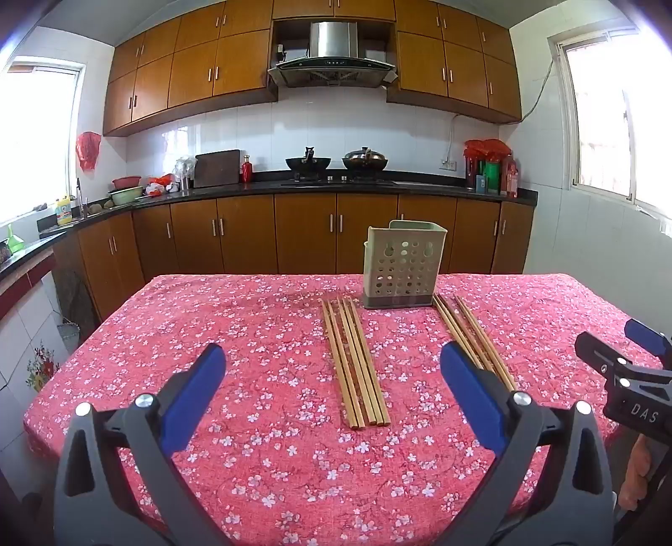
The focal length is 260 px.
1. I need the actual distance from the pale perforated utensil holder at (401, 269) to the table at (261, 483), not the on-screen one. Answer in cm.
35.8 cm
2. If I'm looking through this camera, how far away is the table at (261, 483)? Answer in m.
0.155 m
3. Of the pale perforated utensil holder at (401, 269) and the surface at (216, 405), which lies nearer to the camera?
the surface at (216, 405)
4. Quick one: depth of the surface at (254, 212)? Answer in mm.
1480 mm
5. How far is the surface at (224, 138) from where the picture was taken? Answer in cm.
178.2 cm
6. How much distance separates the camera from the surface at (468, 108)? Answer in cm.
151.6 cm
